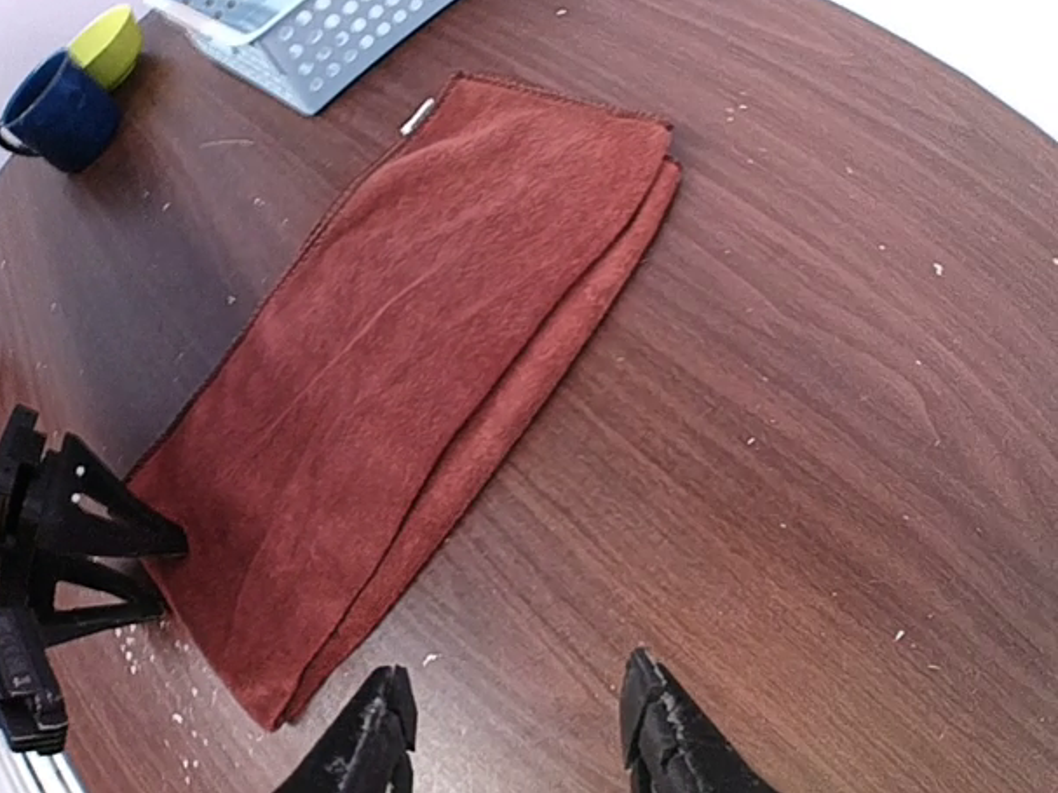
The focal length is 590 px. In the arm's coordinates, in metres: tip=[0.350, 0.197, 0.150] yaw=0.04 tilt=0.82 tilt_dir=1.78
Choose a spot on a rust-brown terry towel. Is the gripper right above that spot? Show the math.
Rust-brown terry towel: pixel (440, 302)
Going straight down, the gripper lands at: (582, 646)
Error right in the image ≈ -0.059 m
Error up in the image ≈ 0.155 m
Image right, in the arm's axes = (cos(yaw), sin(yaw)) = (cos(0.04), sin(0.04)) = (0.999, 0.040)
Image up, in the arm's axes = (-sin(yaw), cos(yaw)) = (-0.040, 0.999)
Move = error right × image right + error up × image up = -0.059 × (0.999, 0.040) + 0.155 × (-0.040, 0.999) = (-0.065, 0.152) m
Goal = tip + move = (0.350, 0.197) + (-0.065, 0.152) = (0.285, 0.349) m
Distance to move = √((-0.065)² + 0.152²) = 0.165 m
Lined up (within 0.02 m)? 0.165 ≥ 0.02, so no
